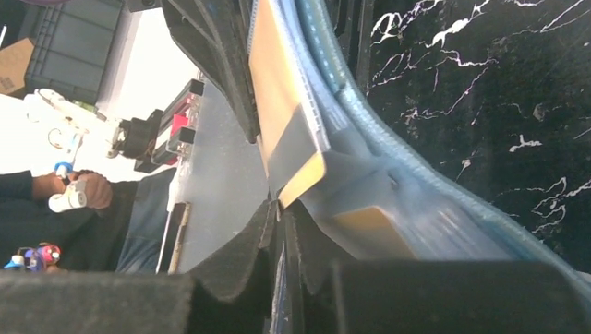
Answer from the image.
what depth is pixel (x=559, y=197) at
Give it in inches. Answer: ~7.4 in
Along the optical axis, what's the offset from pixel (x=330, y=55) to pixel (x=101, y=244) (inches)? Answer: ~37.3 in
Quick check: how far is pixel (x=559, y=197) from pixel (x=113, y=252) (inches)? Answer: ~43.5 in
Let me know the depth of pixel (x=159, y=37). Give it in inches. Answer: ~90.5 in
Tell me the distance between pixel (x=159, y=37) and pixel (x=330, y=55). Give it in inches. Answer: ~96.1 in
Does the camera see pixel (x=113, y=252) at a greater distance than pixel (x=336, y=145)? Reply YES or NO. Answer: YES
